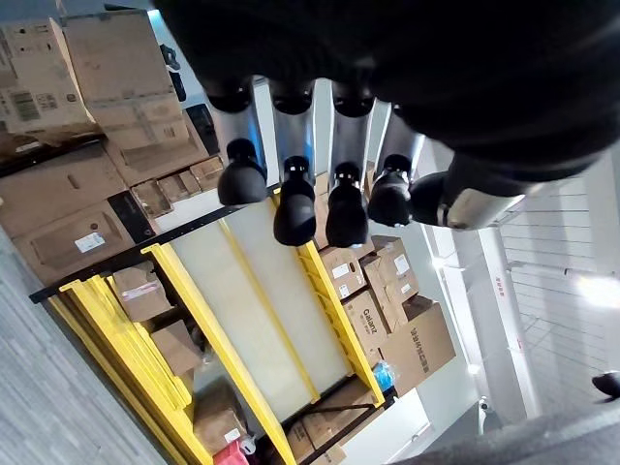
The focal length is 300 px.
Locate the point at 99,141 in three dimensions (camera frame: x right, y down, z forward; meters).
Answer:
(-0.985, -0.491, 1.364)

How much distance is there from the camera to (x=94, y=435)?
117.9 cm

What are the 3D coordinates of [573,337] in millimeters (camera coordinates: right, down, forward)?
(2038, 694, 2388)

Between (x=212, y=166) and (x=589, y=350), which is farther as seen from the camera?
(x=589, y=350)

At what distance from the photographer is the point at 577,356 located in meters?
2.42

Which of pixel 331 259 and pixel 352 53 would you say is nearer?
pixel 352 53

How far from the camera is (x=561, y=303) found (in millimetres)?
2370

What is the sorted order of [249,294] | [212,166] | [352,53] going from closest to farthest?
1. [352,53]
2. [212,166]
3. [249,294]

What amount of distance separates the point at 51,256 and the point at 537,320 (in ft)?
11.26

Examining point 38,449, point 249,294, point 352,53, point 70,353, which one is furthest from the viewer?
point 249,294

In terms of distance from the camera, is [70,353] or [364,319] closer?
[70,353]

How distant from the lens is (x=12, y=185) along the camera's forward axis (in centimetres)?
124.8

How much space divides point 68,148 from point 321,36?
5.511ft

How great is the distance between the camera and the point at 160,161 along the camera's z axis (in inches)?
58.54

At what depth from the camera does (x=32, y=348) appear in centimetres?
110.1

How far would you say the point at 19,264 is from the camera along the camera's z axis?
1.27 m

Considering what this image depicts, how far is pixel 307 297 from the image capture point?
7.172 feet

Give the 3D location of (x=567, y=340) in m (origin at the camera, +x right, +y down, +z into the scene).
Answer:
(2.040, 0.737, 2.457)

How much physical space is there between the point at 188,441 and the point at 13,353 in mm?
922

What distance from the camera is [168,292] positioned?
1562mm

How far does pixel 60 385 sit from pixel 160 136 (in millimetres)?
1088

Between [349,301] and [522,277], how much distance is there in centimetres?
168.1

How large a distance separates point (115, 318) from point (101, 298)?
109mm
